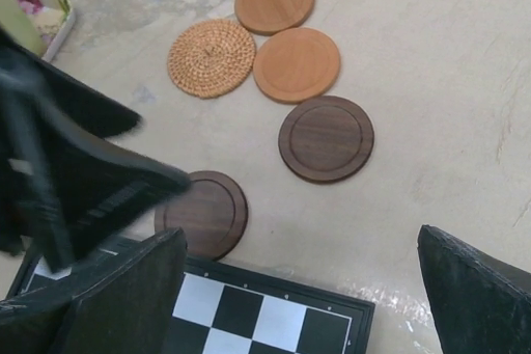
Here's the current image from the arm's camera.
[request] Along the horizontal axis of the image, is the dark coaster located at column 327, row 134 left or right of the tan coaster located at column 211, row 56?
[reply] right
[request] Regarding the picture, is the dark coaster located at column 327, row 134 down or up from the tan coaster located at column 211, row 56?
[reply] down
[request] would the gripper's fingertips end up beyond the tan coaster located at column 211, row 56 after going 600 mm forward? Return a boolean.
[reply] true
